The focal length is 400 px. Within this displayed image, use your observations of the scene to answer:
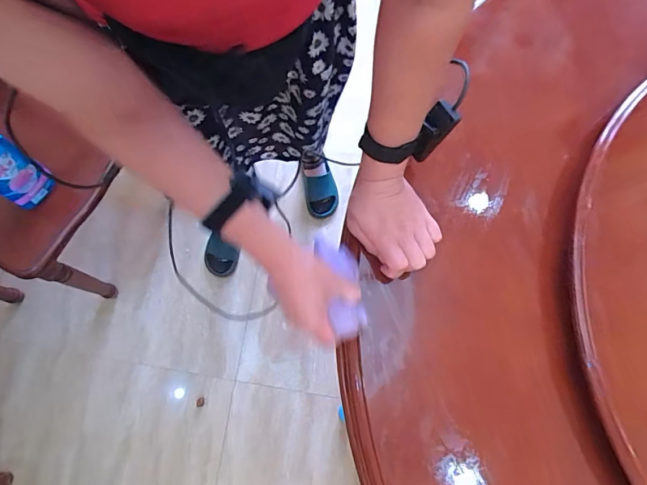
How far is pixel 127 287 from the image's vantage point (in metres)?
1.231

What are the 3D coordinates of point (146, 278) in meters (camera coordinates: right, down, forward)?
(-0.576, 0.118, 1.257)

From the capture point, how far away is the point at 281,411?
117.7 centimetres

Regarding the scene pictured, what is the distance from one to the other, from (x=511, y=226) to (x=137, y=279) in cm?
110.9

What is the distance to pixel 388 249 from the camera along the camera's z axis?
47.4 cm

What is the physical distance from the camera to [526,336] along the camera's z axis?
51.2 cm

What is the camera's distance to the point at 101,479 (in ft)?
3.454

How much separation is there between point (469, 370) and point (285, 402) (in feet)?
2.684

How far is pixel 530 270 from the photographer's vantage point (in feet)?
1.763

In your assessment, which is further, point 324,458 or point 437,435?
point 324,458

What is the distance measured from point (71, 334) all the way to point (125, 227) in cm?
37.0

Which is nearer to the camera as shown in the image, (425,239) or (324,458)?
(425,239)

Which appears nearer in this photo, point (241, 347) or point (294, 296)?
point (294, 296)

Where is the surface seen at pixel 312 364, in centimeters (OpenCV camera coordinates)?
(-3.7, 37.2, 121.3)

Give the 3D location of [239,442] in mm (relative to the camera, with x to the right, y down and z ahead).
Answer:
(-246, 582, 1137)

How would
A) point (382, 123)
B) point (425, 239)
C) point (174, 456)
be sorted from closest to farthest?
1. point (382, 123)
2. point (425, 239)
3. point (174, 456)

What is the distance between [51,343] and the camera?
115.0 cm

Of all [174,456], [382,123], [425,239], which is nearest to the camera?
[382,123]

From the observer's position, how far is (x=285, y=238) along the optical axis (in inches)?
17.32

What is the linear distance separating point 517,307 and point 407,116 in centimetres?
28.0

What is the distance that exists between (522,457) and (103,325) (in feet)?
3.802

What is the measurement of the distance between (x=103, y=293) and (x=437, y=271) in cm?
101.2

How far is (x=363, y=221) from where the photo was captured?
0.484 meters
